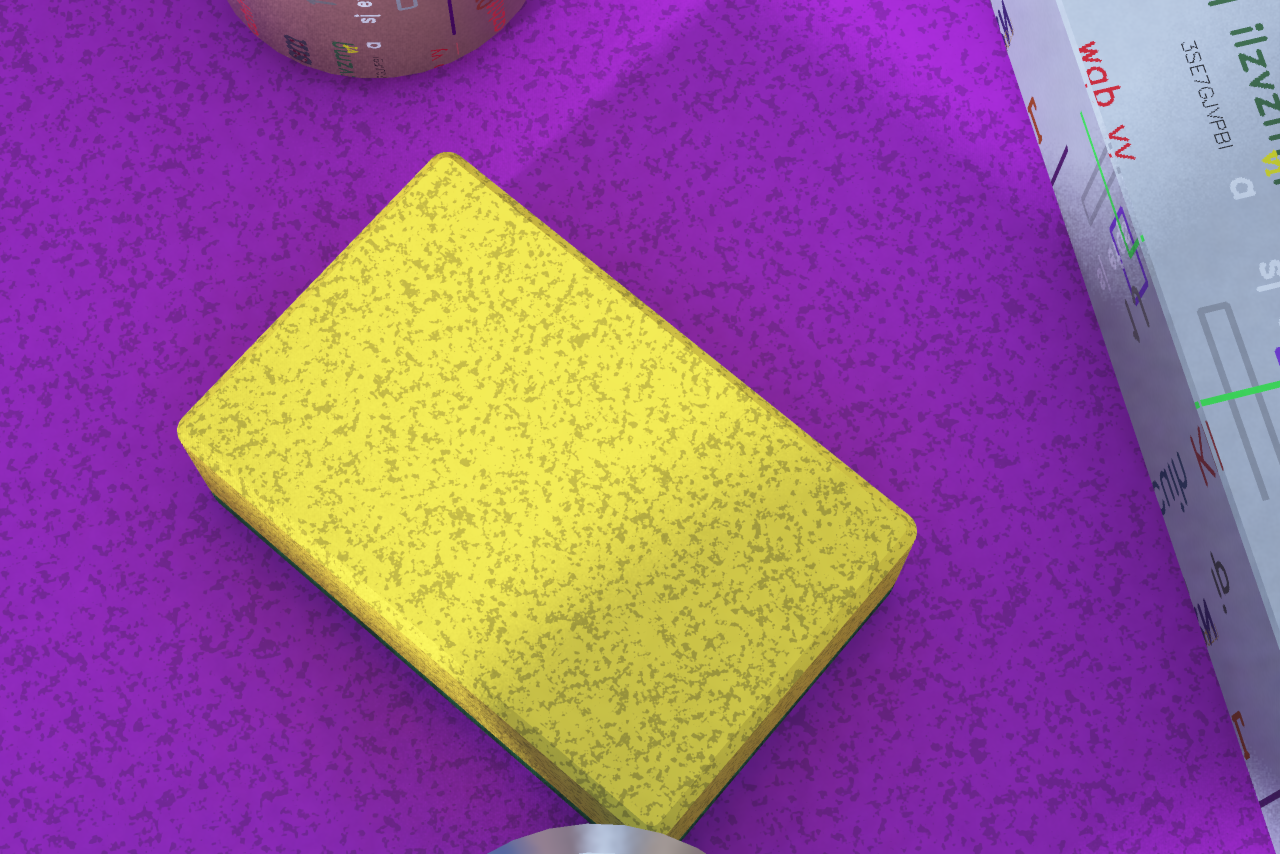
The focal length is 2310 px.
The sponge at x=548, y=501 and the spot at pixel x=1134, y=205: distance? Measure in millimetres. Reply in plain English.
They're about 115 millimetres apart.
how far apart the spot at pixel x=376, y=534 and the spot at pixel x=338, y=317
Measure in millimetres. Reply in plain English.
39 millimetres or so.
What's the camera's distance to the sponge at x=548, y=501? Measure in millimetres. Reply in plain English.
It's about 389 millimetres away.
Check whether the distance from the camera to the spot at pixel x=338, y=317 exceeds 500 millimetres. Yes or no?
no
What distance separates the spot at pixel x=1134, y=205 from the camera? Measure in millimetres. Reply in plain English.
Depth: 405 millimetres.
I'd like the distance from the camera to the spot at pixel x=622, y=326. Measure in millimetres. Reply in plain English.
Roughly 398 millimetres.
What's the range from the camera to the spot at pixel x=1105, y=518? Measure in millimetres. Reply in plain English.
It's about 429 millimetres away.
Kindly provide the distance between the spot at pixel x=673, y=48 and the spot at pixel x=215, y=217. Measure in millimetres. Reply in plain English.
Around 96 millimetres, point to point.
